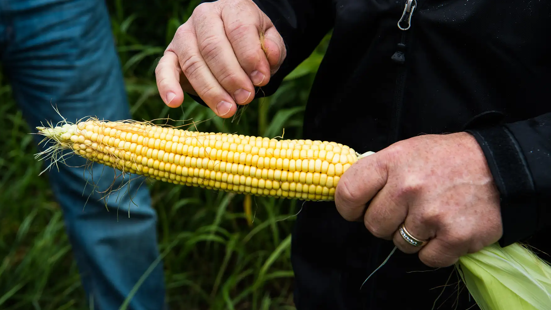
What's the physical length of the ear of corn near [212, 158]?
About 20 centimeters.

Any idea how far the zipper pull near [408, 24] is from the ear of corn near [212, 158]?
It comes to 15 centimeters.

